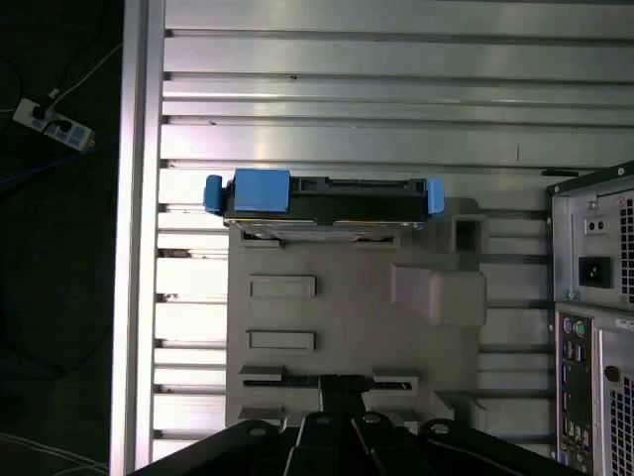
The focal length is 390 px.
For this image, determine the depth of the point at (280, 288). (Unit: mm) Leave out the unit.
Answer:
330
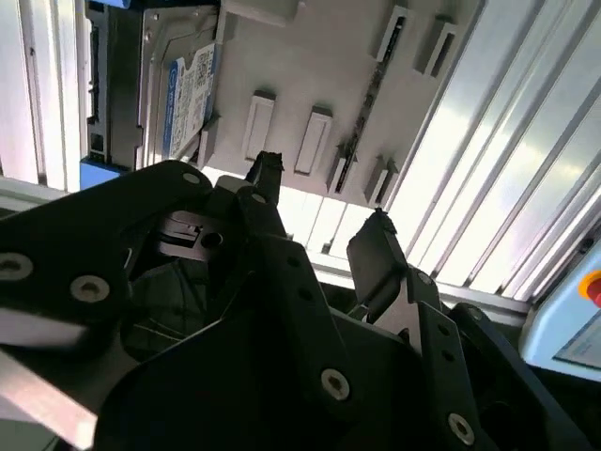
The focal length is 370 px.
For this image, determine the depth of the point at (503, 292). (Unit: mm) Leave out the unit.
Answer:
401
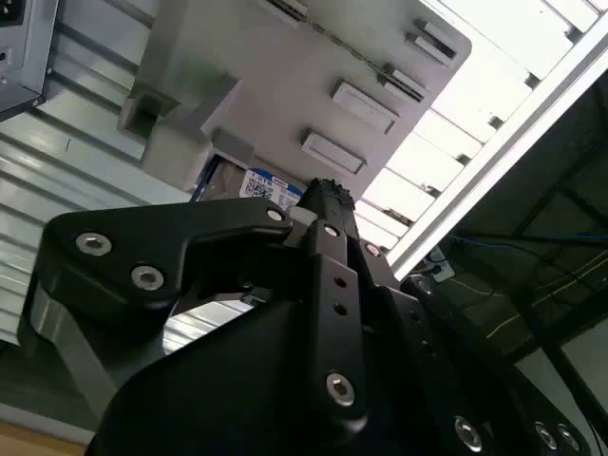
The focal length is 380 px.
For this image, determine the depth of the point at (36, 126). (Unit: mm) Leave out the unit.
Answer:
330
